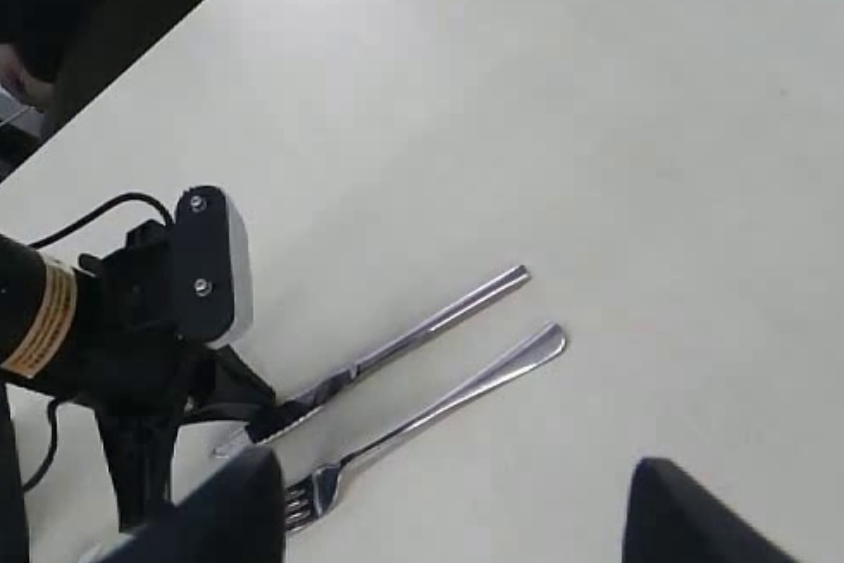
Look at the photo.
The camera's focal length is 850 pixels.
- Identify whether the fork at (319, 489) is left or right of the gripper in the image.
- left
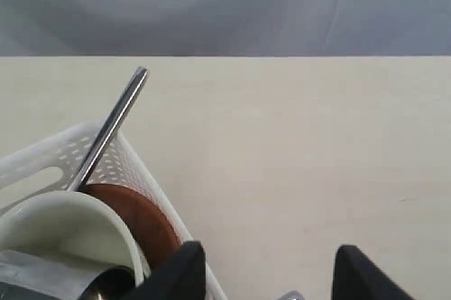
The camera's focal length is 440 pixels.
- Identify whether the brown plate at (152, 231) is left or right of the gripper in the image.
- left
